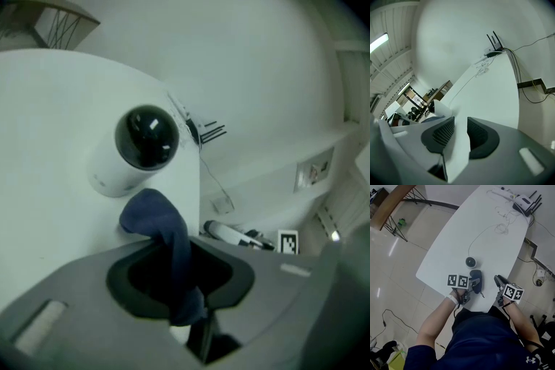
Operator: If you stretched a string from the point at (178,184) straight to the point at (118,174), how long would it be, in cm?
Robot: Straight line: 21.9 cm.
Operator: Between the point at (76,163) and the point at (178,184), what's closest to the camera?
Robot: That's the point at (76,163).
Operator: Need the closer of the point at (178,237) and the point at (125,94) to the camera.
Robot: The point at (178,237) is nearer.
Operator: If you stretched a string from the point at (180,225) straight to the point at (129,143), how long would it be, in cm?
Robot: I'd say 8.3 cm.
